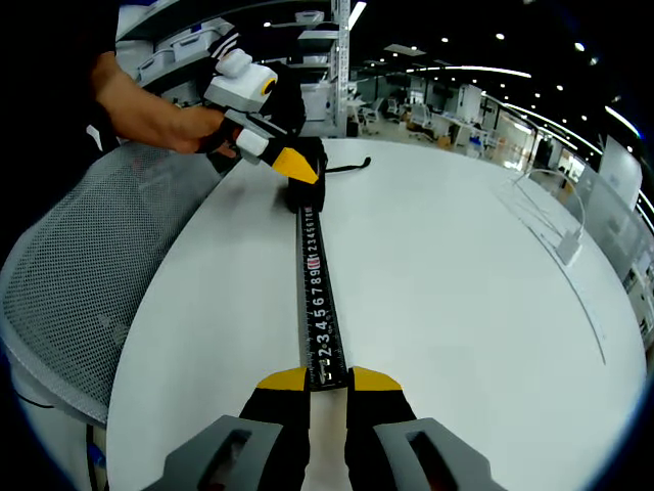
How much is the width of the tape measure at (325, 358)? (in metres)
I'd say 0.024 metres.

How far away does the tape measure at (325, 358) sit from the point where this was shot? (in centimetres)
That's 11.8 centimetres.

